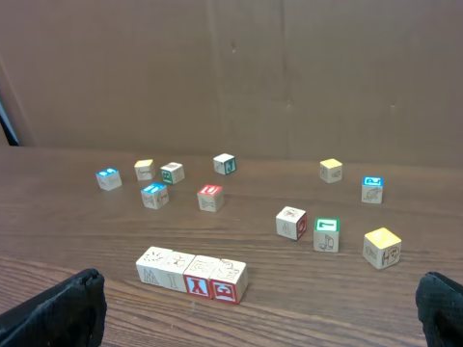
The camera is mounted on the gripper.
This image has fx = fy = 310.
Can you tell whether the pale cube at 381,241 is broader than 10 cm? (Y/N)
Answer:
N.
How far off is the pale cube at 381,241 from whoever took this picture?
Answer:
0.347 m.
